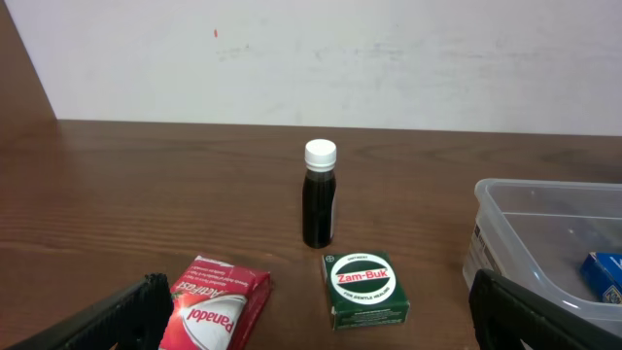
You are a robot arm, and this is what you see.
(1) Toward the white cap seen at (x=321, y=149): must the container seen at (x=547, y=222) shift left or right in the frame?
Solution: Left
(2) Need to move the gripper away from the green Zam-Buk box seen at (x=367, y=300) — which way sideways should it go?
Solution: Left
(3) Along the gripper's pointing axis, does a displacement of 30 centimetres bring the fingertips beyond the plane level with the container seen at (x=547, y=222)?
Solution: Yep
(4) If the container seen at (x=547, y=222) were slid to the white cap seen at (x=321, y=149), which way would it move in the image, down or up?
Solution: Up
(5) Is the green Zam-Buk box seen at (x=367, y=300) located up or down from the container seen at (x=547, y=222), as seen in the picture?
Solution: Down
